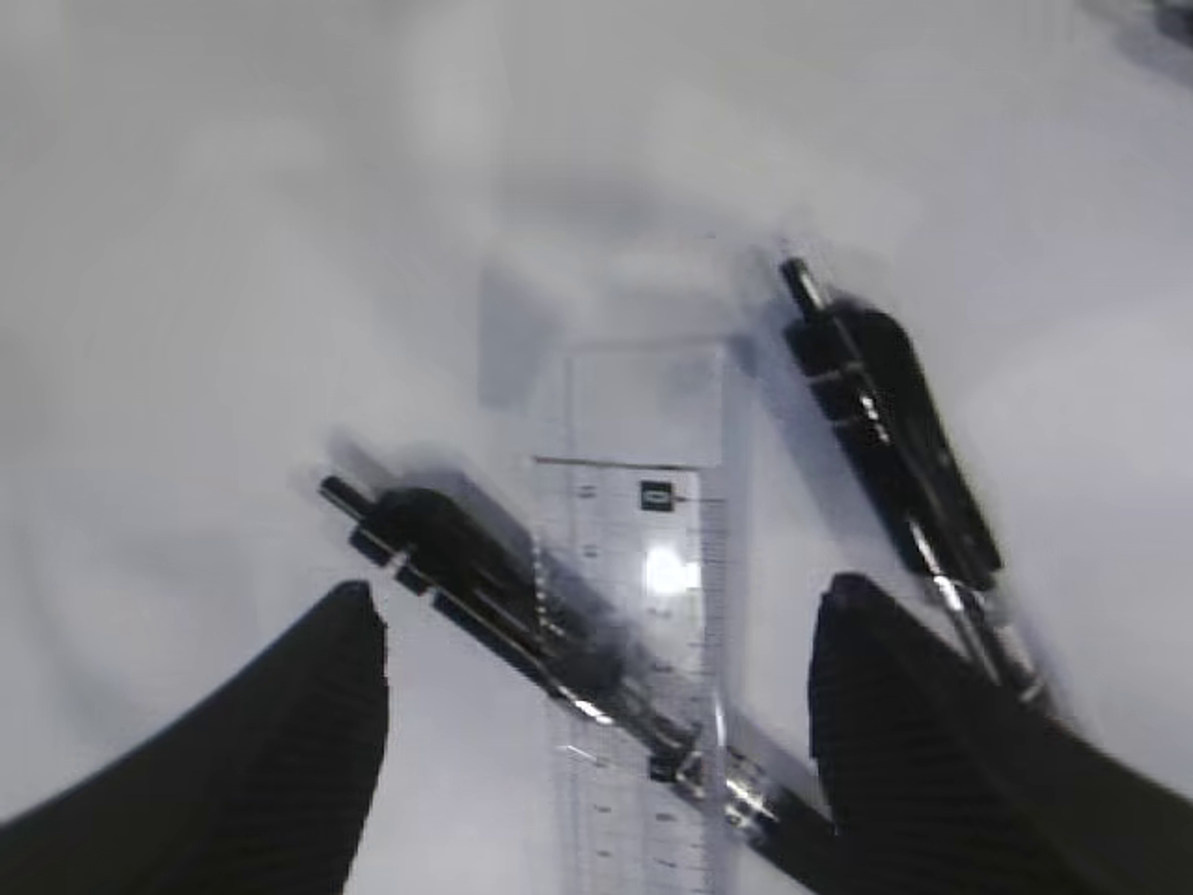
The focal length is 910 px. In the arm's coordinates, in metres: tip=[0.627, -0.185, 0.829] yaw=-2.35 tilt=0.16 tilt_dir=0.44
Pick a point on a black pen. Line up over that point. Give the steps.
Black pen: pixel (854, 355)
Where the gripper would land: (608, 532)
Offset right in the picture ≈ 0.036 m
Offset up in the picture ≈ 0.027 m
Picture right, in the arm's axes = (cos(yaw), sin(yaw)) = (cos(-2.35), sin(-2.35)) = (-0.703, -0.711)
Picture up, in the arm's axes = (-sin(yaw), cos(yaw)) = (0.711, -0.703)
Move = offset right × picture right + offset up × picture up = 0.036 × (-0.703, -0.711) + 0.027 × (0.711, -0.703) = (-0.006, -0.045) m
New position = tip + move = (0.627, -0.185) + (-0.006, -0.045) = (0.621, -0.230) m
Distance to move = √((-0.006)² + (-0.045)²) = 0.045 m
Lined up before moving (within 0.02 m)? 0.045 ≥ 0.02, so no
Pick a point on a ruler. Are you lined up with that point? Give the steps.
Ruler: pixel (636, 530)
Where the gripper would land: (608, 532)
Offset right in the picture ≈ 0.005 m
Offset up in the picture ≈ 0.001 m
Picture right, in the arm's axes = (cos(yaw), sin(yaw)) = (cos(-2.35), sin(-2.35)) = (-0.703, -0.711)
Picture up, in the arm's axes = (-sin(yaw), cos(yaw)) = (0.711, -0.703)
Move = offset right × picture right + offset up × picture up = 0.005 × (-0.703, -0.711) + 0.001 × (0.711, -0.703) = (-0.003, -0.004) m
New position = tip + move = (0.627, -0.185) + (-0.003, -0.004) = (0.624, -0.189) m
Distance to move = √((-0.003)² + (-0.004)²) = 0.005 m
Lined up (within 0.02 m)? 0.005 < 0.02, so yes
